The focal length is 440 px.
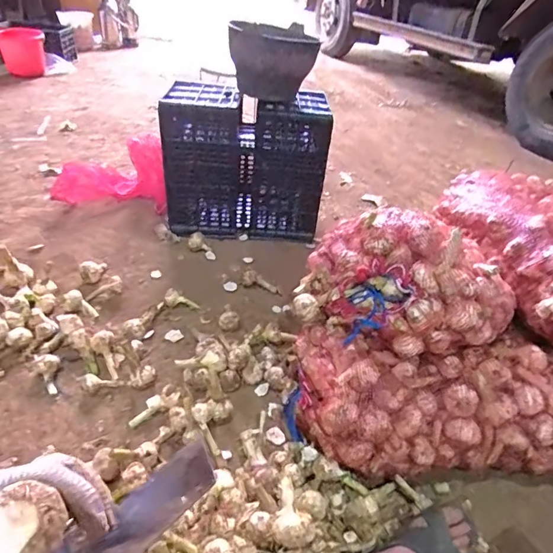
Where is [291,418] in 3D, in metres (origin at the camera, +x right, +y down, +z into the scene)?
(0.029, 0.285, 0.876)

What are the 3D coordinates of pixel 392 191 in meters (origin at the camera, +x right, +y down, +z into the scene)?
(0.512, -0.374, 1.928)

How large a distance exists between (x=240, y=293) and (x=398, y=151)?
52.14 inches

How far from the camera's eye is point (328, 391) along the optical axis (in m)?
0.777

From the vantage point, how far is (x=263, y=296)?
4.158 ft

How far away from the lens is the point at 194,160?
1.356 meters

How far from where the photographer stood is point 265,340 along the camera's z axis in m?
1.087

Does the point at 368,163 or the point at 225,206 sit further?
the point at 368,163

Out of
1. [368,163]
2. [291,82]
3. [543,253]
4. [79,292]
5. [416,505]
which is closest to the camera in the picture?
[416,505]

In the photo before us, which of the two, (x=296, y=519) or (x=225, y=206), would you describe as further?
(x=225, y=206)

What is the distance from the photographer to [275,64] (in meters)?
1.260

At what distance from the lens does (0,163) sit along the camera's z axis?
5.698ft

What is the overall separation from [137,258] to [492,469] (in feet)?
3.546

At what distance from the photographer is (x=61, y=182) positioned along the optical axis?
1535 millimetres

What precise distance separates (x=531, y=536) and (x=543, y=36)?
2476 mm

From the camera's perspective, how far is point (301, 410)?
81.5 centimetres

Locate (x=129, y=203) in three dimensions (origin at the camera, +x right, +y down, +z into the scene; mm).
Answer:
(-537, -265, 1600)

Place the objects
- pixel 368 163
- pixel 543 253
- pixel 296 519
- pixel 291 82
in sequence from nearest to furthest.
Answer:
pixel 296 519
pixel 543 253
pixel 291 82
pixel 368 163

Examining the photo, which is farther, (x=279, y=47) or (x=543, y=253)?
(x=279, y=47)

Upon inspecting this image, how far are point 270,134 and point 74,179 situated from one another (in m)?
0.736

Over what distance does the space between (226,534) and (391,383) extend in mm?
358

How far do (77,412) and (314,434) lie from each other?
514mm

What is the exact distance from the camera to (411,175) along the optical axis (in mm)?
2127
